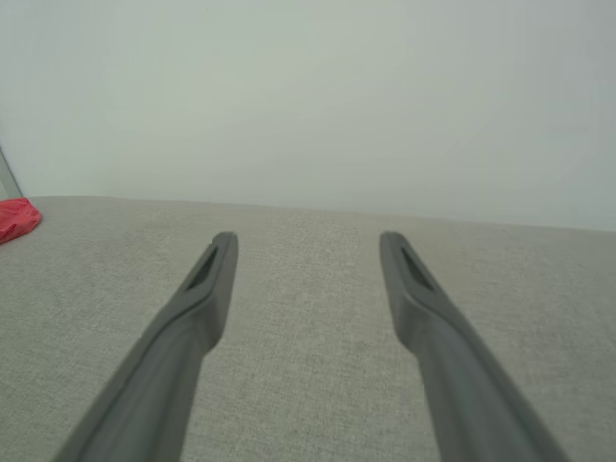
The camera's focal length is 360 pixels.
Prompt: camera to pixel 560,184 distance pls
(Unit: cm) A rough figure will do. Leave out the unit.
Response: 55

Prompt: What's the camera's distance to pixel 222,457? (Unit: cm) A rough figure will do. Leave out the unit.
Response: 20

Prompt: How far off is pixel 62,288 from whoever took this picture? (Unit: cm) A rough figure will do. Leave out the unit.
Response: 34

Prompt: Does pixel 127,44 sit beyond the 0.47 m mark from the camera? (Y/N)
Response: Y

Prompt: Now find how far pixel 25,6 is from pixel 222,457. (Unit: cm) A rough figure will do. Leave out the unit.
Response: 88

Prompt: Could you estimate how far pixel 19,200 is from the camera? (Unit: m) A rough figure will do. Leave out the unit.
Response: 0.52

